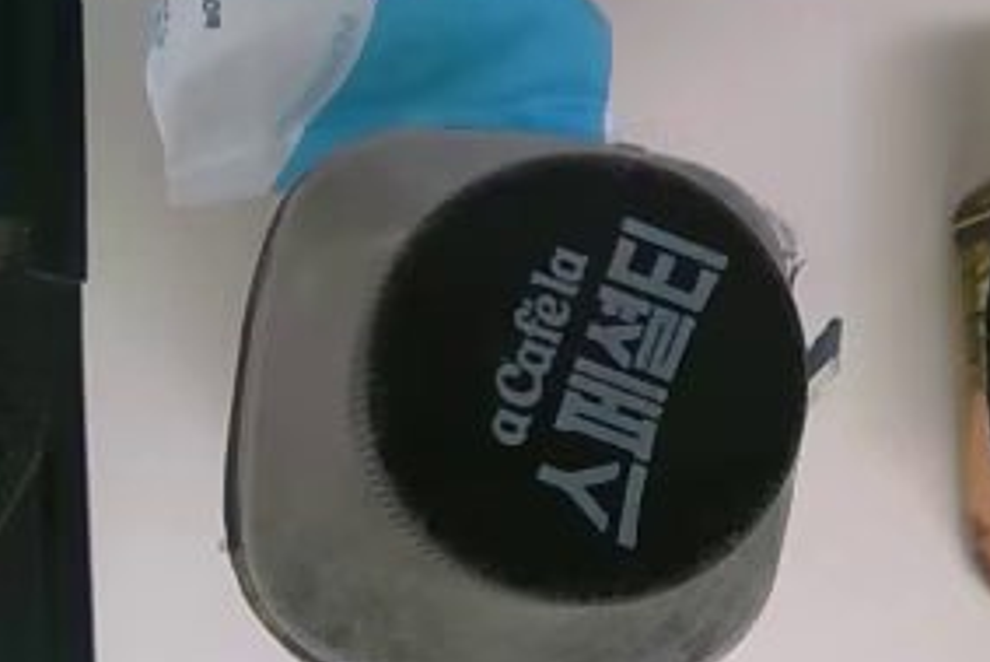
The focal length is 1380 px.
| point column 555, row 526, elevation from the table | 16.8cm |
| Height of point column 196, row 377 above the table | 0.0cm |
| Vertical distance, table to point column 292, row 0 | 5.3cm |
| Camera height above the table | 28.2cm |
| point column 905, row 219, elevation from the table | 0.0cm |
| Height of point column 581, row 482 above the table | 16.8cm |
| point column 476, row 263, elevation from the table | 16.8cm |
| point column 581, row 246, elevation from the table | 16.8cm |
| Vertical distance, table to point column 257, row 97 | 4.2cm |
